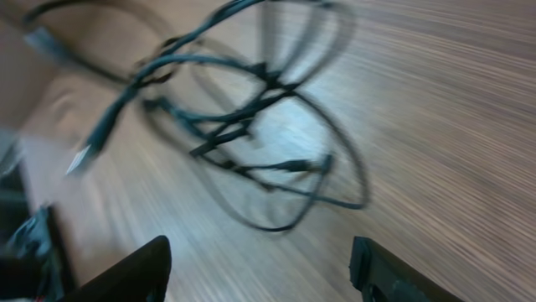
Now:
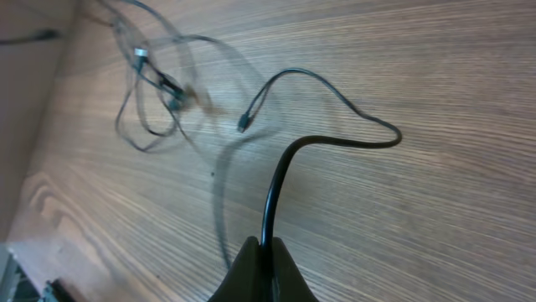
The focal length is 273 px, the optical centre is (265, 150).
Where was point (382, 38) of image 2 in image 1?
out of view
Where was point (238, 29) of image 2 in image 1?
[384, 20]
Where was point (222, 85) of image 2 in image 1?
[332, 86]
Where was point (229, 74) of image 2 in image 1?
[348, 75]
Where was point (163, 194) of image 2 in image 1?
[204, 183]
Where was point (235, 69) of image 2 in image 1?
[361, 73]
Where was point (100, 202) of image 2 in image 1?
[125, 148]
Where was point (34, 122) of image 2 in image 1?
[82, 19]
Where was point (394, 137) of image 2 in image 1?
out of view
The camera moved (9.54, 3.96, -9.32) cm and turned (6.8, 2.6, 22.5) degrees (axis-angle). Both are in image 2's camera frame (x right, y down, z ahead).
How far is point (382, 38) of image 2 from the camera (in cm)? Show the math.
Match in image 1: out of view, so can't triangulate
Depth by eye ≈ 27.0 cm
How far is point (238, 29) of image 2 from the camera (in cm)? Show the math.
Match in image 1: (384, 20)
Lens distortion: small
Corrected for the turn = (384, 20) rotated by (-6.8, -2.6, -22.5) degrees = (315, 28)
Shift in x = 315 - 238 = 77 px
Pixels from centre = 315 - 265 = 50 px
Depth = (focal length · move right - pixels from centre · move ahead) / shift = (273 · 9.54 - 50 · (-9.32)) / 77 = (2604.42 - (-466)) / 77 = 3070.42 / 77 = 39.9 cm
